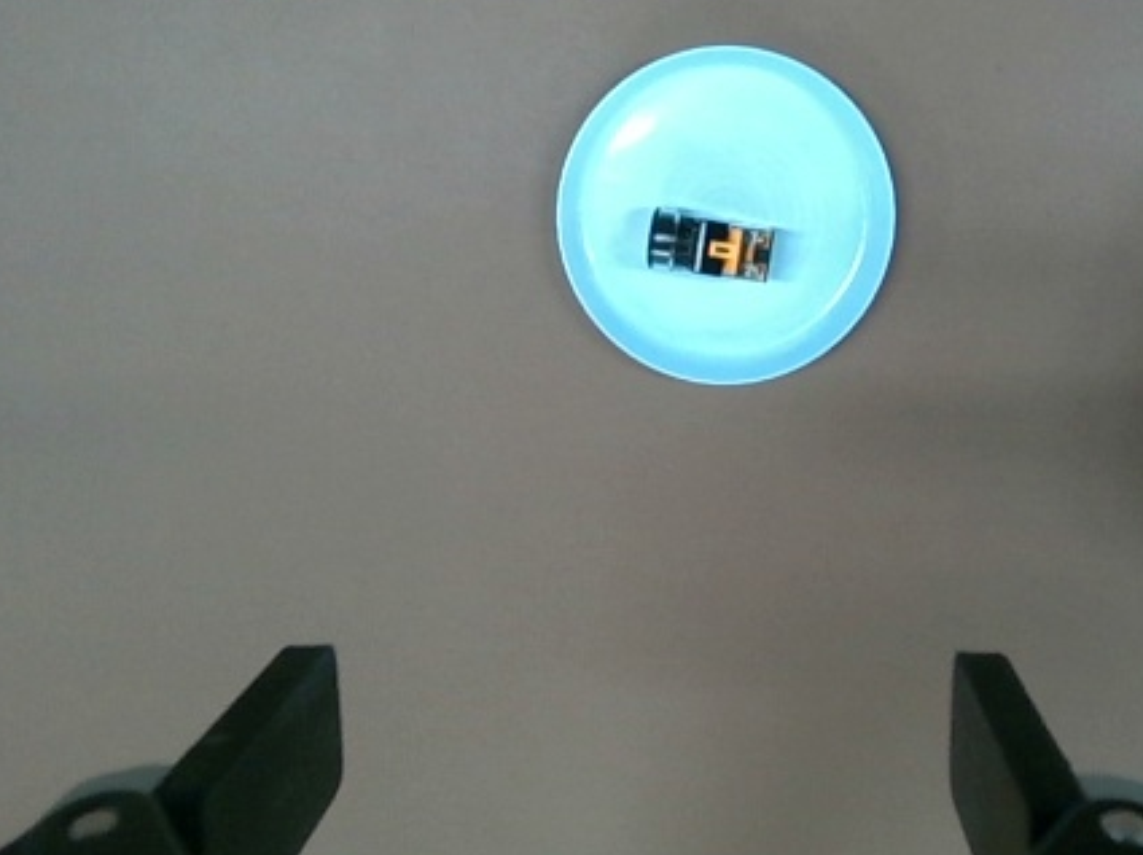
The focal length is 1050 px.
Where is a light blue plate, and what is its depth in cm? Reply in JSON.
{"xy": [740, 135], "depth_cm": 58.1}
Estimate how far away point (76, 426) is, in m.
0.620
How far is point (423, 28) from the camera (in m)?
0.581
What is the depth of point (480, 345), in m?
0.607
